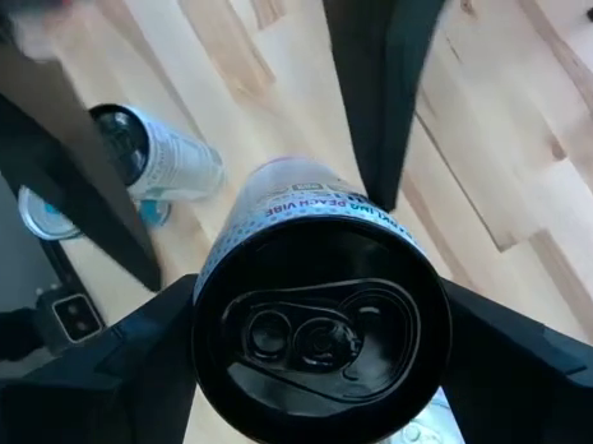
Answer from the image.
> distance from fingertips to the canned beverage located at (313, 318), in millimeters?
About 21 millimeters
